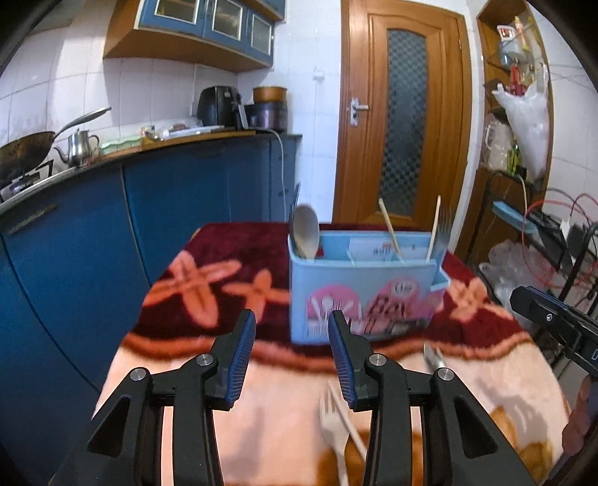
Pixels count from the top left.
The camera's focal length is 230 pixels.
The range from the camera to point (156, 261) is 65.2 cm.
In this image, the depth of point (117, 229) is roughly 49.1 cm.
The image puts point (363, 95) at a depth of 108.8 cm.
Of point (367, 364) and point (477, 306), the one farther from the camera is point (477, 306).
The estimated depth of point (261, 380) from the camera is 19.7 cm.
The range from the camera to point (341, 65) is 107.5 cm.
